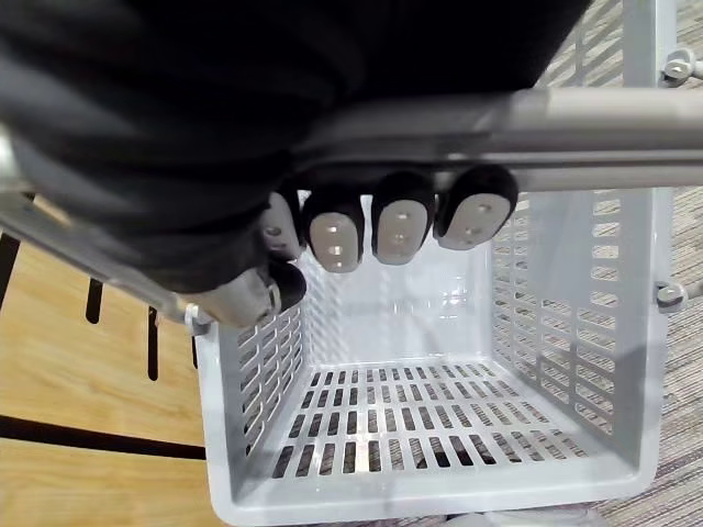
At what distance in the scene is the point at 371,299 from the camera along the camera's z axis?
1.266 feet

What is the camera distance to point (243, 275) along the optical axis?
8.0cm

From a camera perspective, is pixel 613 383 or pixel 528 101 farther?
pixel 613 383

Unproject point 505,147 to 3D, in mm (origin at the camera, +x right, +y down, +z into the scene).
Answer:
(34, -27, 69)

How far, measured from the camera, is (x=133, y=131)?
43 mm

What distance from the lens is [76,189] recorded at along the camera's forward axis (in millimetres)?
48

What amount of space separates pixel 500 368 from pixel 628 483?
0.523 ft

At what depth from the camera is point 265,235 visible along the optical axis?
0.087 m

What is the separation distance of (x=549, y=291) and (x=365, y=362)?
21.0cm

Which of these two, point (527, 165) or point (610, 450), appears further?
point (610, 450)

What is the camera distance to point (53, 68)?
0.125ft

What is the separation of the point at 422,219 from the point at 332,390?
293 mm

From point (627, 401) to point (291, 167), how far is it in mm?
244

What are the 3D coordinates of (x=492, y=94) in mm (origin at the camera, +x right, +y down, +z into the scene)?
(29, -35, 63)

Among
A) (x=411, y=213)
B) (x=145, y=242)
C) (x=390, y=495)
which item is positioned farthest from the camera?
(x=390, y=495)

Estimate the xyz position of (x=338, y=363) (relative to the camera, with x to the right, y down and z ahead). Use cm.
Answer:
(-0.4, 10.5, 39.6)

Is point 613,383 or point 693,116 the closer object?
point 693,116

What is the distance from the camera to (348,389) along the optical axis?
33.8 centimetres

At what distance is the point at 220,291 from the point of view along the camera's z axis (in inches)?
3.14

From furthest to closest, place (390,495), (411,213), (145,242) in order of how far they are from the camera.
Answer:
(390,495) > (411,213) > (145,242)

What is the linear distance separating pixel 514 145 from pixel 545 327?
0.252 m

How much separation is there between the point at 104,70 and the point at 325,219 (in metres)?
0.050

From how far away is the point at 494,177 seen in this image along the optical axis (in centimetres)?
7.5
